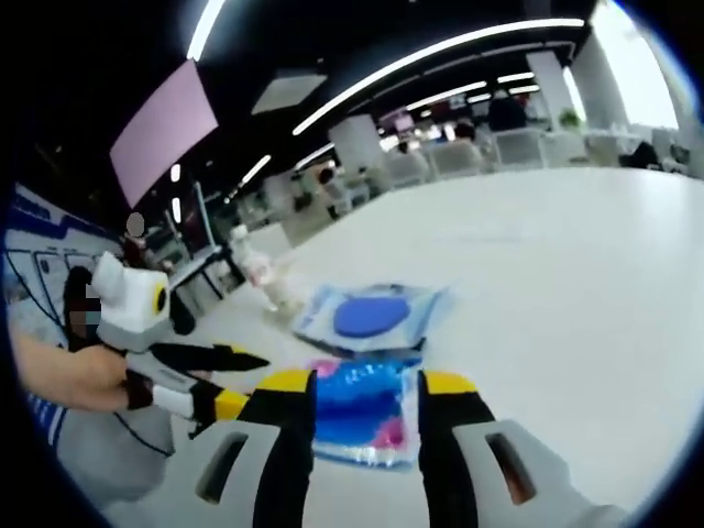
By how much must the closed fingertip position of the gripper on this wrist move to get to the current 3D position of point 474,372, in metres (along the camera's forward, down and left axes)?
(0.044, 0.035, -0.085)

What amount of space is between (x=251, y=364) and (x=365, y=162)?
17.922ft

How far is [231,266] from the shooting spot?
86.0 centimetres

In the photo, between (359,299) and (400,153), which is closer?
(359,299)

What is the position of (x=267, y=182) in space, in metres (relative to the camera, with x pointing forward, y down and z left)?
(4.898, -2.032, 2.239)

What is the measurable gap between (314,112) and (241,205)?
2.679 meters

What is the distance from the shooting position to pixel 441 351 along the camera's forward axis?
20.9 centimetres

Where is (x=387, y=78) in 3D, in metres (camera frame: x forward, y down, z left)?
(3.801, -4.116, -0.532)

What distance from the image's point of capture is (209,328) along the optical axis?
1.604ft

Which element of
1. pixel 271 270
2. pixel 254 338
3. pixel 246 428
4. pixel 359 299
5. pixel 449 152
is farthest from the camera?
pixel 449 152

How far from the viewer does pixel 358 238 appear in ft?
2.130

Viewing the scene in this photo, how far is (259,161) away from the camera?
15.314 ft

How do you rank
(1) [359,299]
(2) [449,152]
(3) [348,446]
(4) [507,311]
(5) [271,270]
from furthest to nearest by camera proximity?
1. (2) [449,152]
2. (5) [271,270]
3. (1) [359,299]
4. (4) [507,311]
5. (3) [348,446]

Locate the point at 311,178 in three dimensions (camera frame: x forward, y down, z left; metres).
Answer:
(5.099, -2.104, 1.201)

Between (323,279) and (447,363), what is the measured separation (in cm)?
33.3

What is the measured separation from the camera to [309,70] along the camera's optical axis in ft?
7.316

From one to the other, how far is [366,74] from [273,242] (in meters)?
3.429

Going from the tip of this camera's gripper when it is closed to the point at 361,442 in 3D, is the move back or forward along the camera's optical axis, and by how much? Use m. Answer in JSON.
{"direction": "forward", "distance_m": 0.020}

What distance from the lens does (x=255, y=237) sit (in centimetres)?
204.6

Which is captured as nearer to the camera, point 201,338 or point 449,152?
point 201,338

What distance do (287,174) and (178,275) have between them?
499.0cm

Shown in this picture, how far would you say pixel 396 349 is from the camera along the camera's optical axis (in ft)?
0.701

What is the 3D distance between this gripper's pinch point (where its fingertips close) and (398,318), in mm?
139

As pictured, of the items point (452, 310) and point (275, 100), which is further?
point (275, 100)

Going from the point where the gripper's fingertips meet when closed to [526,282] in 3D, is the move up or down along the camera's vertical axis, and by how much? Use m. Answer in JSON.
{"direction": "up", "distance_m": 0.039}

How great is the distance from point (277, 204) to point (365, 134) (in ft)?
8.637

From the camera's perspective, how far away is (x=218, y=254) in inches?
27.03
